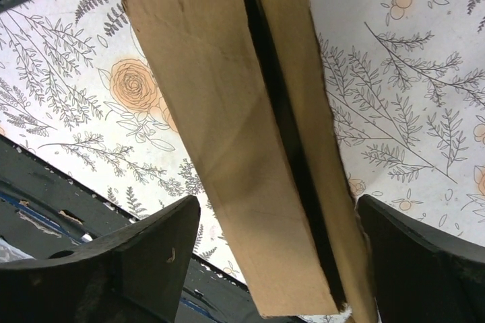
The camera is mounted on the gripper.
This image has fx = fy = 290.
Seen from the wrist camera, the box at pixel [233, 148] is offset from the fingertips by 18 millimeters left.
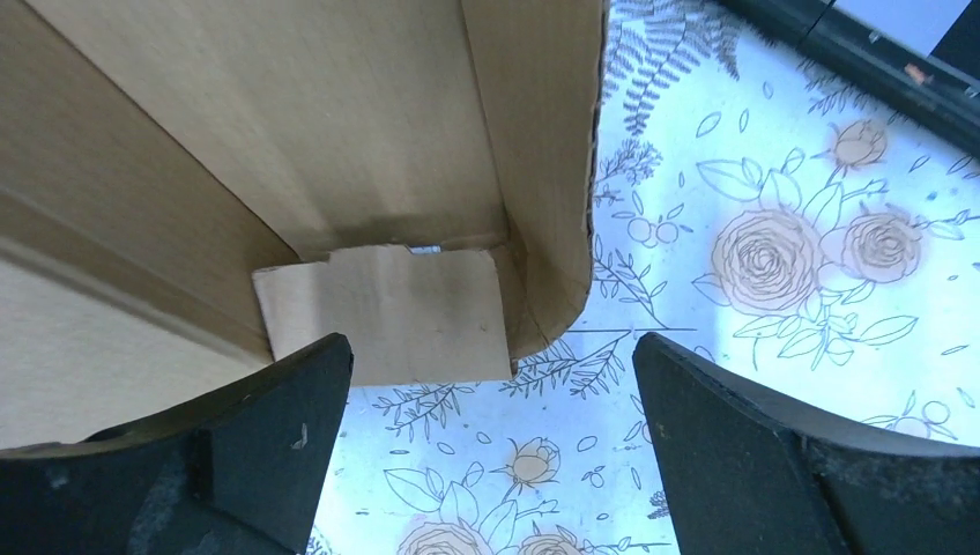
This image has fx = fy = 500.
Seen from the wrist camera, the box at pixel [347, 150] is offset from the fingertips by 42 millimeters left.
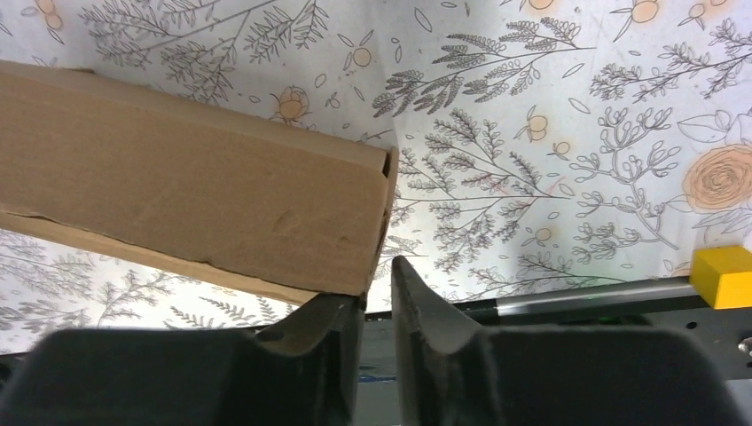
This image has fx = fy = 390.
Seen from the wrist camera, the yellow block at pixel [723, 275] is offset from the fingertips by 190 millimeters right.
